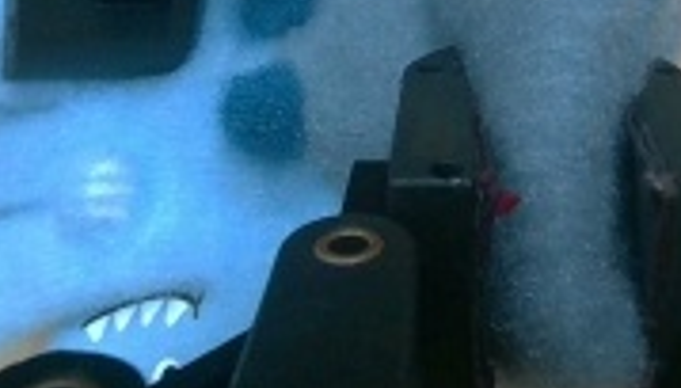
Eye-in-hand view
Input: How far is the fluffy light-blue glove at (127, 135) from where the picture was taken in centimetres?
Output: 11.4 centimeters
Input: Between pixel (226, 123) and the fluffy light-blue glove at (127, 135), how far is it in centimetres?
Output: 1.5 centimeters
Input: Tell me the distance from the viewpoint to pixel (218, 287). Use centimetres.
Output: 10.8 centimeters
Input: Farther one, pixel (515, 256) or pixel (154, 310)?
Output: Pixel (154, 310)
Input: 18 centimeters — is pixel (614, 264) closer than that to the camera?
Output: Yes
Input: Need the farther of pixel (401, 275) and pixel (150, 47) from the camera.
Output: Pixel (150, 47)
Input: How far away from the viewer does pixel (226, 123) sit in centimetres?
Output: 10.7 centimeters
